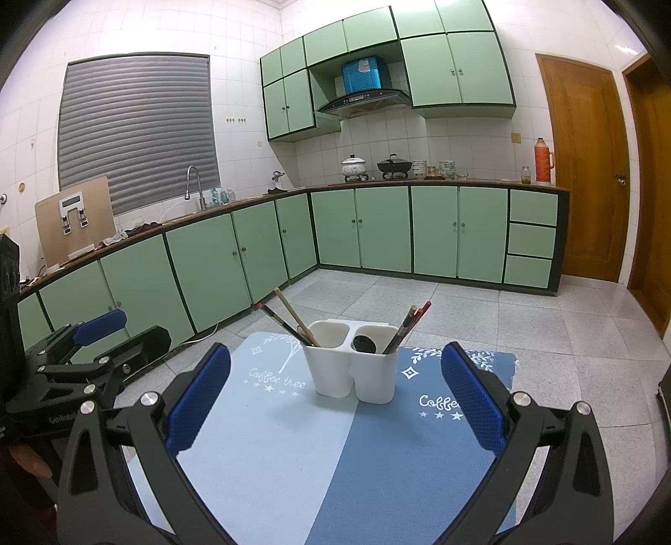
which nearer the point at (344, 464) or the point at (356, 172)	The point at (344, 464)
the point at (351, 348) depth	0.37 metres
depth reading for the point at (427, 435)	0.32 metres
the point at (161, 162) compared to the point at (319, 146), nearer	The point at (161, 162)
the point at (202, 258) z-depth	1.47 metres
